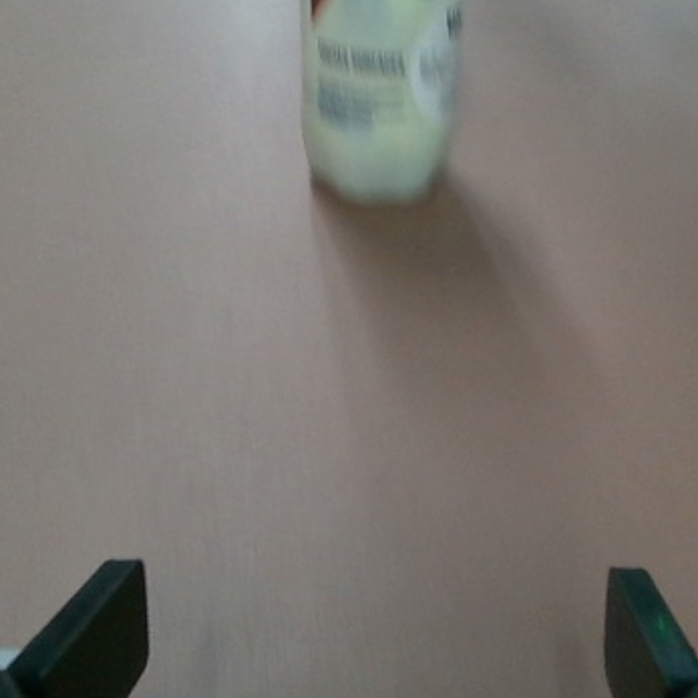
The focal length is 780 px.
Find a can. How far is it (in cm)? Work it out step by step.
Position in the image: (387, 7)
Endpoints: (300, 15), (461, 15)
Size in pixels = 461 − 300 = 161 px
Real size ≈ 7.1 cm
Depth = focal length × real size ÷ size in pixels = 780 × 7.1 ÷ 161 = 34.4 cm
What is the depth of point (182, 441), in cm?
25.6
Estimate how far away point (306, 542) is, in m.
0.231
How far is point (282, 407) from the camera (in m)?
0.271
